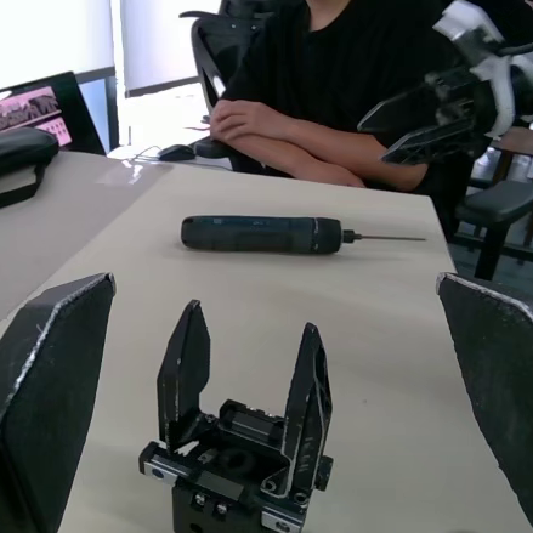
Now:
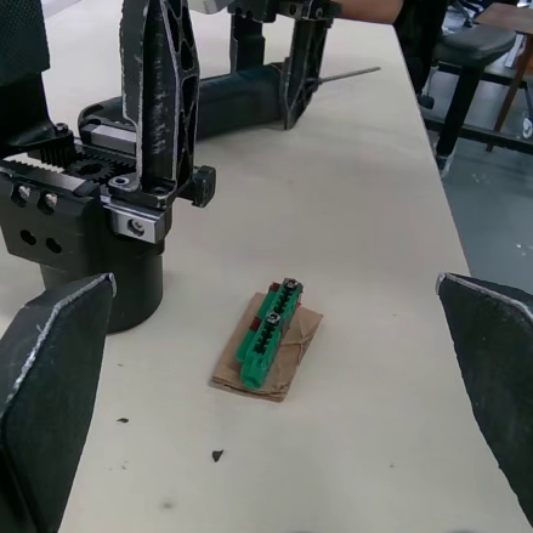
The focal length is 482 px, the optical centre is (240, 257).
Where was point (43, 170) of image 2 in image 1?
[207, 471]
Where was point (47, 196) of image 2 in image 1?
[219, 506]
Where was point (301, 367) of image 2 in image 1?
out of view
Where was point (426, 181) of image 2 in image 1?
hidden
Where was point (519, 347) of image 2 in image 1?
on the gripper
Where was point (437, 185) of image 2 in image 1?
hidden
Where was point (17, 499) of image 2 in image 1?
on the gripper
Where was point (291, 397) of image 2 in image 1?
out of view
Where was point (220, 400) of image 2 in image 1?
out of view
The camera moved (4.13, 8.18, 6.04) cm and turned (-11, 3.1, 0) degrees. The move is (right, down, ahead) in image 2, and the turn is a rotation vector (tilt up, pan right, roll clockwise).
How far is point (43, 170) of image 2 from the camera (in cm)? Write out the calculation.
Match in image 1: (207, 471)
Lens distortion: small
Without the rotation = (207, 471) rotated by (11, -3.1, 0) degrees = (183, 368)
Disparity in y = 368 − 170 = 198 px
Pixels from centre = 368 − 257 = 111 px
Depth = (focal length × move down − pixels from centre × move ahead) / disparity = (482 × 8.18 − 111 × 6.04) / 198 = (3942.76 − 670.44) / 198 = 3272.32 / 198 = 16.5 cm
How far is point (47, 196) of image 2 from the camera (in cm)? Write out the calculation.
Match in image 1: (219, 506)
Lens distortion: small
Without the rotation = (219, 506) rotated by (11, -3.1, 0) degrees = (195, 399)
Disparity in y = 399 − 196 = 203 px
Pixels from centre = 399 − 257 = 142 px
Depth = (focal length × move down − pixels from centre × move ahead) / disparity = (482 × 8.18 − 142 × 6.04) / 203 = (3942.76 − 857.68) / 203 = 3085.08 / 203 = 15.2 cm
